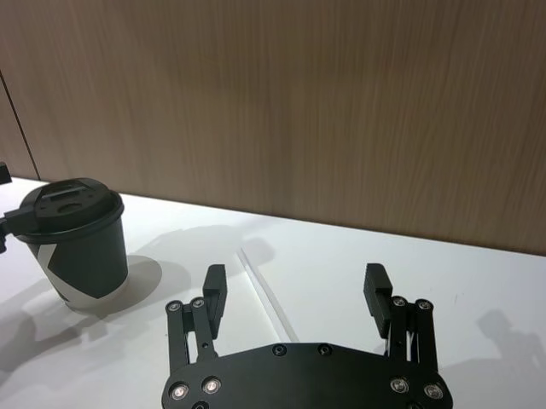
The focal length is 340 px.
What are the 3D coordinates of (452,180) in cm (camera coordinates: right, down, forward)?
(19.1, -2.6, 35.1)

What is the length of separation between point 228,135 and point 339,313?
0.249m

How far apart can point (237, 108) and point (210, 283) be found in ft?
0.937

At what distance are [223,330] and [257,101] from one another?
250 mm

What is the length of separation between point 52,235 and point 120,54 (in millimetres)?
269

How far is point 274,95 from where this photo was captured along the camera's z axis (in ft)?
1.238

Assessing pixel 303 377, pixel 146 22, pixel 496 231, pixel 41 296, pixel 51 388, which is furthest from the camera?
pixel 146 22

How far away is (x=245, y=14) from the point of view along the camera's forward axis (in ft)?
1.142

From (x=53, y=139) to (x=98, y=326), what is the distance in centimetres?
38.0

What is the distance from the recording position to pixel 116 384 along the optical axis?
25.3 centimetres

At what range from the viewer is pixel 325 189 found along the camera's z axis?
0.411 m

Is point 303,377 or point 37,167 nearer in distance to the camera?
point 303,377

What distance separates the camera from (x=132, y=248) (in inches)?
16.08

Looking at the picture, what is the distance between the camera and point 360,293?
1.068 feet

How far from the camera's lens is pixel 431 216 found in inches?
14.92

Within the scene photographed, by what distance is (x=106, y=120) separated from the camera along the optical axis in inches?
19.05

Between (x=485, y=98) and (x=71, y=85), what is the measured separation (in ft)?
1.699

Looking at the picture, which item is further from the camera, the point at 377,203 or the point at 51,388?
the point at 377,203

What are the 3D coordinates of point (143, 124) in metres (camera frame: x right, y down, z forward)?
(-0.176, -0.111, 0.463)

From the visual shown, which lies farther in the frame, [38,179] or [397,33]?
[38,179]

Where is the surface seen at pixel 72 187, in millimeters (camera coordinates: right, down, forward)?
(-186, -17, 313)

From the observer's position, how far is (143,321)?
0.305 metres

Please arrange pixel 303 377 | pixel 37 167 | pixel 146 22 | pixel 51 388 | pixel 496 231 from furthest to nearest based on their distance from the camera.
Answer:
pixel 37 167
pixel 146 22
pixel 496 231
pixel 51 388
pixel 303 377
